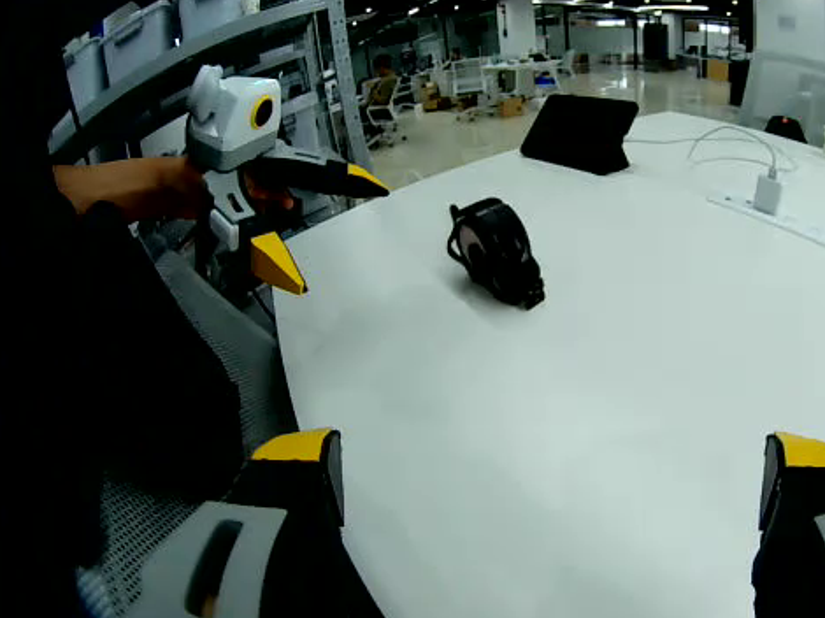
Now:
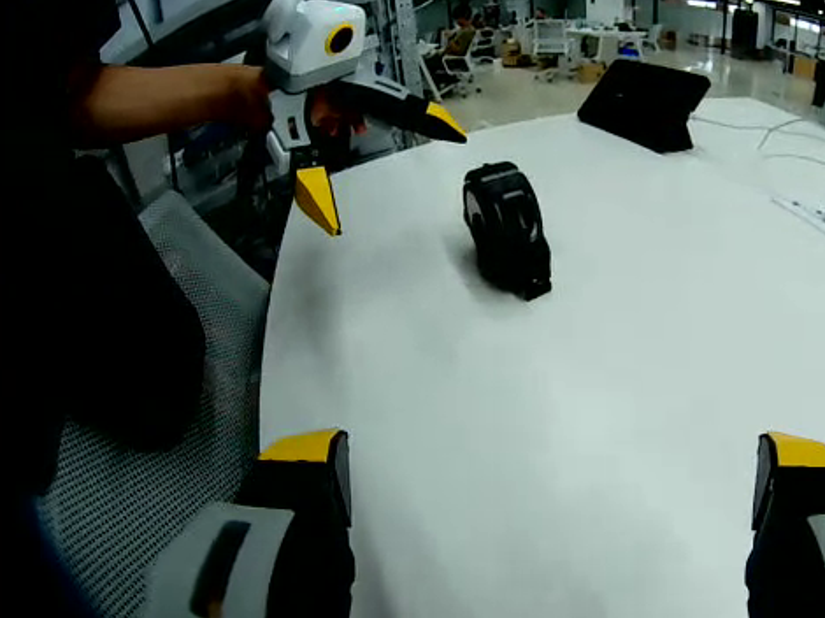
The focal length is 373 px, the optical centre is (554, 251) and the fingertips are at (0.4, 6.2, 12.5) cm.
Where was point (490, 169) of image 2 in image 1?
[480, 205]
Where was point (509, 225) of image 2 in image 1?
[506, 249]
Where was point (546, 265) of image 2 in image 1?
[537, 278]
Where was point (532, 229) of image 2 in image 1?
[524, 250]
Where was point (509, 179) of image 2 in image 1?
[500, 211]
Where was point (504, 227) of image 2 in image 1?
[502, 251]
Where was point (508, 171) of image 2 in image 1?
[495, 205]
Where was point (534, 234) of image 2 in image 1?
[525, 255]
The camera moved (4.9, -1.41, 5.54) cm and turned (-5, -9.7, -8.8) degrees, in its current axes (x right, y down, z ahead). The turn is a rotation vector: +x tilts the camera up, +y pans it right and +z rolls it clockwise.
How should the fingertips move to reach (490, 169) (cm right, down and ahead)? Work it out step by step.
Same point in image 1: (480, 205)
Lens distortion: small
Without the rotation = (480, 205) rotated by (5, 9.7, 8.8) degrees = (554, 167)
Shift in x = 554 - 490 = 64 px
Pixels from centre = 554 - 554 = 0 px
Depth = (focal length * move right - pixels from centre * move ahead) / shift = (373 * 4.9 - 0 * 5.54) / 64 = (1827.7 - 0) / 64 = 1827.7 / 64 = 28.6 cm
Right of the camera: about -5.0 cm
Down from the camera: about -6.5 cm
Offset = (right, down, depth) - fingertips = (-5.0, -6.5, 28.6) - (0.4, 6.2, 12.5) = (-5.4, -12.7, 16.1) cm
Between the fingers? no
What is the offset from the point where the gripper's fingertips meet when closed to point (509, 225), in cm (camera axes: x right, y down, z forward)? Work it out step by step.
Same point in image 1: (506, 249)
Lens distortion: small
Without the rotation = (506, 249) rotated by (5, 9.7, 8.8) degrees = (573, 214)
Shift in x = 573 - 509 = 64 px
Pixels from centre = 573 - 554 = 19 px
Depth = (focal length * move right - pixels from centre * move ahead) / shift = (373 * 4.9 - 19 * 5.54) / 64 = (1827.7 - 105.26) / 64 = 1722.44 / 64 = 26.9 cm
Right of the camera = (x - centre x) * depth / focal length = (509 - 554) * 26.9 / 373 = -3.2 cm
Down from the camera = (y - centre y) * depth / focal length = (225 - 251) * 26.9 / 373 = -1.9 cm
Offset = (right, down, depth) - fingertips = (-3.2, -1.9, 26.9) - (0.4, 6.2, 12.5) = (-3.6, -8.1, 14.4) cm
Between the fingers? no
